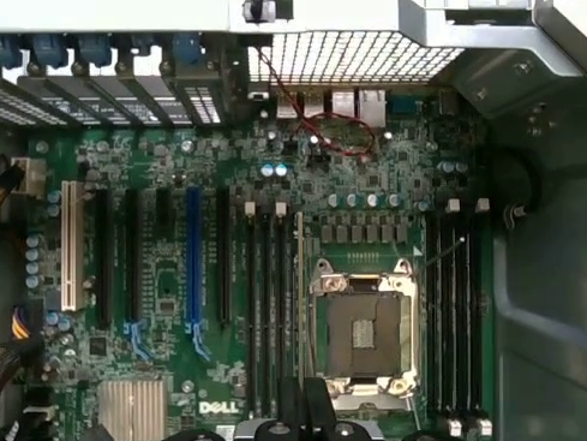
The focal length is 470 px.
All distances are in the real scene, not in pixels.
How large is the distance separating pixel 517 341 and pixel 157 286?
0.788ft

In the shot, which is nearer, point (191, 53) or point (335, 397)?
point (191, 53)

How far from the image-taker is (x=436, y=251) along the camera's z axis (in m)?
0.335

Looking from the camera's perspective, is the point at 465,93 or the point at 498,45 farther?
the point at 465,93

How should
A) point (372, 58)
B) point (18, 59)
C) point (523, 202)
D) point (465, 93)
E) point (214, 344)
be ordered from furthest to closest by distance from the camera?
point (214, 344), point (523, 202), point (465, 93), point (372, 58), point (18, 59)

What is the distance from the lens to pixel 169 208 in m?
0.321

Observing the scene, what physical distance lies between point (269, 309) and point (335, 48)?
0.588 feet

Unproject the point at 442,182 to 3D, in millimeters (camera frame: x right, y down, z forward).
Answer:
(104, -27, 338)

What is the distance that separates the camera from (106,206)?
0.316m

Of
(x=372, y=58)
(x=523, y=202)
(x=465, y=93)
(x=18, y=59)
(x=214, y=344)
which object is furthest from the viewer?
(x=214, y=344)

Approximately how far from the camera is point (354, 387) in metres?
0.326

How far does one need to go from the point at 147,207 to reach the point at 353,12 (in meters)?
0.202

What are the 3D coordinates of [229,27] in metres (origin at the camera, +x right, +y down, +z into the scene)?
(-0.024, -0.073, 0.176)

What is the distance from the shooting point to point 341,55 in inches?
9.43

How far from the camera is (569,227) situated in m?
0.261

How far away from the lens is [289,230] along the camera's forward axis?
327 mm

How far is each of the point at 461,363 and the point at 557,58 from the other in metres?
0.213

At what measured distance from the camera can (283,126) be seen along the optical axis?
0.329m

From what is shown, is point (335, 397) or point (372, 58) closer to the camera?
point (372, 58)

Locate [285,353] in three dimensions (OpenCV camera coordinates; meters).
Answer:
(-0.006, 0.092, 0.326)

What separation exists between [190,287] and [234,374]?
0.224 ft

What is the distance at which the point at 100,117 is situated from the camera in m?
0.294

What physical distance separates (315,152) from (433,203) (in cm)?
9.1
